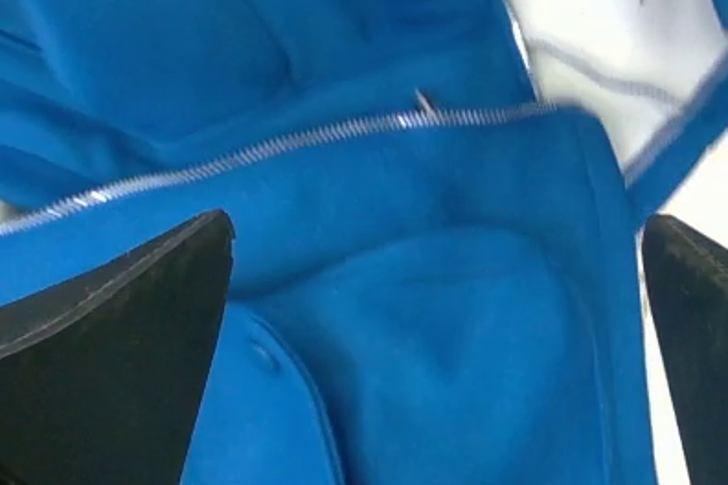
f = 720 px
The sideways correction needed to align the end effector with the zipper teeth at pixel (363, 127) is 3.6 centimeters to the left.
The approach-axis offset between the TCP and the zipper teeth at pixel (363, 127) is 11.1 centimeters.
